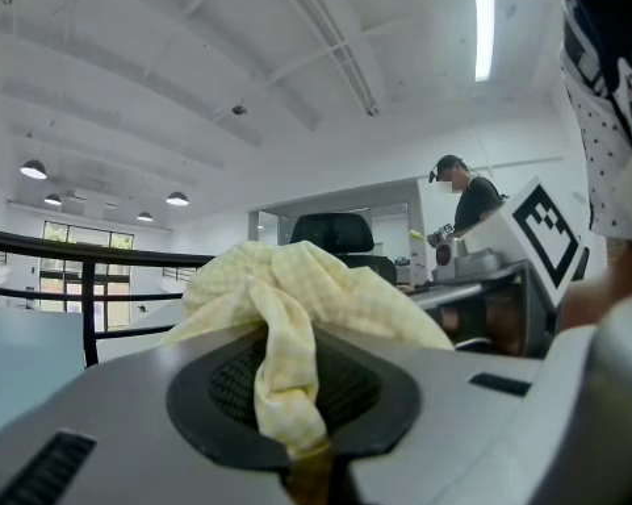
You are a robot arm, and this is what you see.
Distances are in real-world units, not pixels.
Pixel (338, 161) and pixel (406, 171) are 4 ft apart.
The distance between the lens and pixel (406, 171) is 9 ft.
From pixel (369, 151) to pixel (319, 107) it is 4 ft.
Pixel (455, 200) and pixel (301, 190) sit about 8 ft from each other.
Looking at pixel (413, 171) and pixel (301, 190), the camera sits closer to pixel (413, 171).
